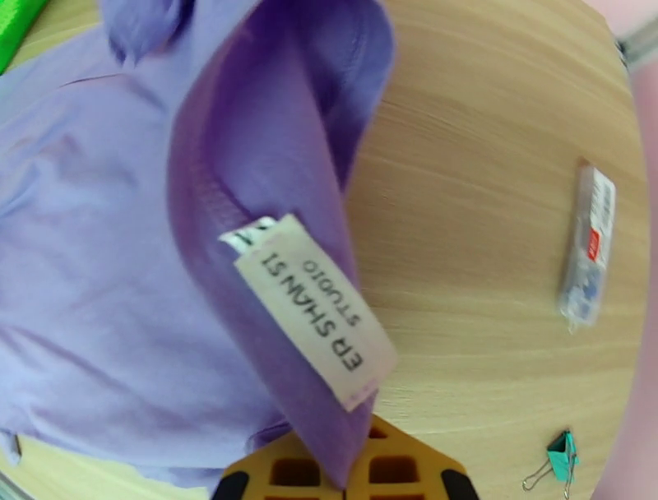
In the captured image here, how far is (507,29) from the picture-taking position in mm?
232

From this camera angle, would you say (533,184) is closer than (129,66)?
No

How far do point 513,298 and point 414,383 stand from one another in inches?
3.57

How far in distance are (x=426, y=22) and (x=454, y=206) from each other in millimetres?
158

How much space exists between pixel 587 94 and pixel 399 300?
28.3 centimetres

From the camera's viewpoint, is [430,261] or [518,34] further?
[518,34]

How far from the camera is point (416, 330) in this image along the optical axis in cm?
21.0

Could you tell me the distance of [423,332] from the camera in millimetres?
210

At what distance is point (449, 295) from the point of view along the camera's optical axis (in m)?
0.213

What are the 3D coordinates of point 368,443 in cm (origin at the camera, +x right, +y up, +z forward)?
(0.6, -4.3, 7.3)

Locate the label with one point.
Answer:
(312, 309)

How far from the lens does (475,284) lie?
0.215 m

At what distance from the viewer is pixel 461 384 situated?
0.694ft

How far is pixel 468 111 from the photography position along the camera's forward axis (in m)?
0.221

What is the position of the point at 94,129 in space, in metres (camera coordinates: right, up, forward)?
(-0.170, 0.090, 0.178)

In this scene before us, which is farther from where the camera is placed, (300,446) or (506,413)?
(506,413)

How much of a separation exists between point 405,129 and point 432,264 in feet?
0.295

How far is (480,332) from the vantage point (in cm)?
21.4
